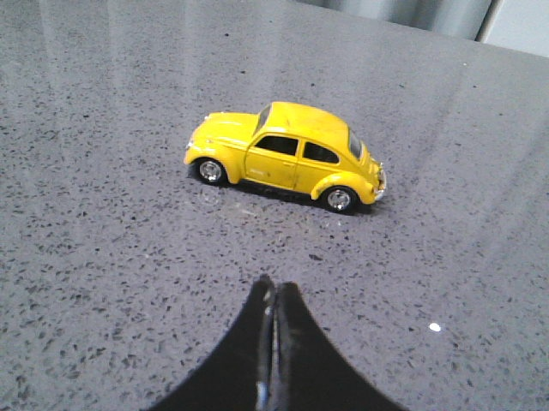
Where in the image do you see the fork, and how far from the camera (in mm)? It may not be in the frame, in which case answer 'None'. None
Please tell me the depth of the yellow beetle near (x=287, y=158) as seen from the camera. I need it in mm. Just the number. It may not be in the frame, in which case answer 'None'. 206
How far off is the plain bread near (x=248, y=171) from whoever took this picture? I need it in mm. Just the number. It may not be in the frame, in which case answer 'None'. None
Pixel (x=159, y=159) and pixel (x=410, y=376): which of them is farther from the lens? pixel (x=159, y=159)
